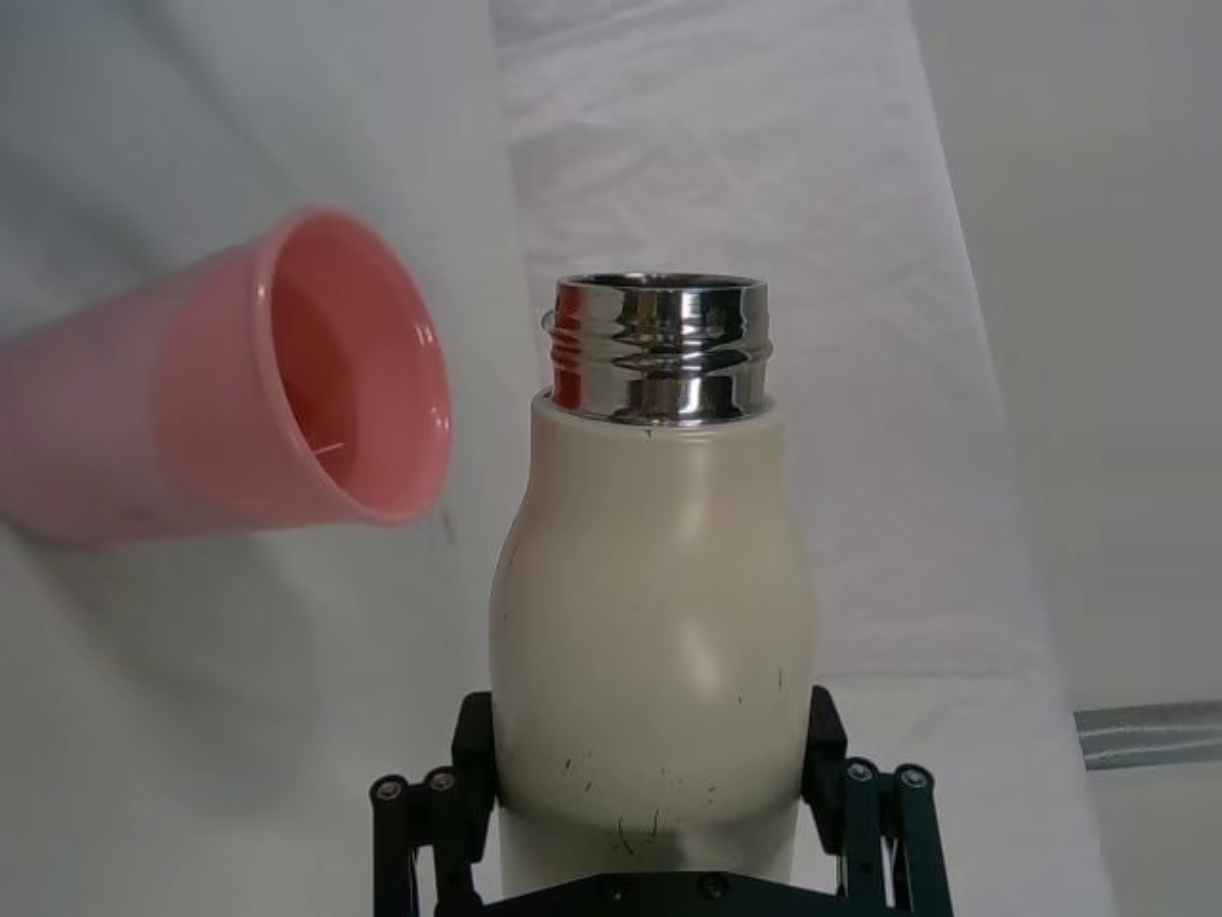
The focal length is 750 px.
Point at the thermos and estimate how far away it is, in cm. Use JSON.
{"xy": [652, 633], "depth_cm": 13.1}
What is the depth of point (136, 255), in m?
0.21
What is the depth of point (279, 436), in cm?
13.1
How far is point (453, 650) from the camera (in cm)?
33.8
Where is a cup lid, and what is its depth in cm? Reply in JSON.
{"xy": [287, 411], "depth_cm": 13.0}
